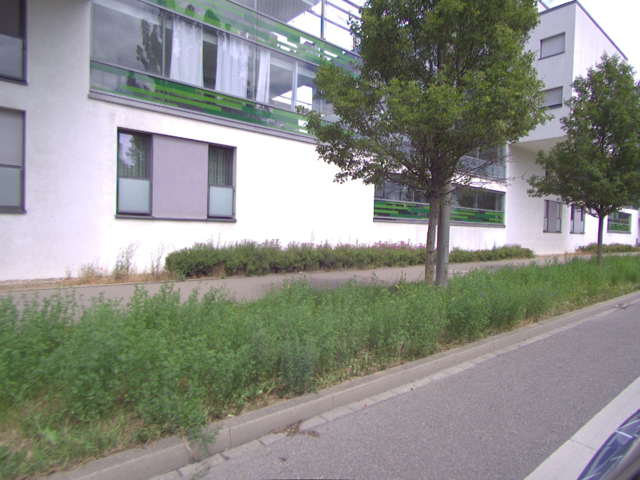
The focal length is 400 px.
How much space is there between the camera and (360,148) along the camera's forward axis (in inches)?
270

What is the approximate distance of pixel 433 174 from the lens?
7730 millimetres

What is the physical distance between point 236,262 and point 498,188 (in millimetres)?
18728

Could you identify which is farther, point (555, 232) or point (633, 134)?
point (555, 232)

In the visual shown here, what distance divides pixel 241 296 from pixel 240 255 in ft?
10.7

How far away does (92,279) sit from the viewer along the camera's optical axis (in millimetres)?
9216

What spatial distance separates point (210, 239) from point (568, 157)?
1279 centimetres

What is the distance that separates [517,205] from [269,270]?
19.9 m

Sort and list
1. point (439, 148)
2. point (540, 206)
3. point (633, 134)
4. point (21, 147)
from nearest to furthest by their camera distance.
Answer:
point (439, 148) < point (21, 147) < point (633, 134) < point (540, 206)

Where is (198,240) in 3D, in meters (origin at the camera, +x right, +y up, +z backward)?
(-3.68, -0.02, -11.85)

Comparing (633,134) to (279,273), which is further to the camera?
(633,134)

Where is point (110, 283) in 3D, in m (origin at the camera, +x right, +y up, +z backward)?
(-4.89, -0.96, -9.10)

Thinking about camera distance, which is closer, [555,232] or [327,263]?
[327,263]

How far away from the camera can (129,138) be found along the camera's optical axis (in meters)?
10.9

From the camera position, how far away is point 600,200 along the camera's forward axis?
579 inches

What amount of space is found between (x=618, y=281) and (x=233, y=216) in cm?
1170

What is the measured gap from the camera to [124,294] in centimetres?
793

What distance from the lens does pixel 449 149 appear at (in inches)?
298

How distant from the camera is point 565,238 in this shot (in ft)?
103

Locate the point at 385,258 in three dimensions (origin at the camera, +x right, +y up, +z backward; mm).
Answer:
(2443, -668, -15162)

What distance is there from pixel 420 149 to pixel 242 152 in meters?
7.24

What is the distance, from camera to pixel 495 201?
89.8ft

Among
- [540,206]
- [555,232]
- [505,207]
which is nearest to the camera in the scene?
[505,207]
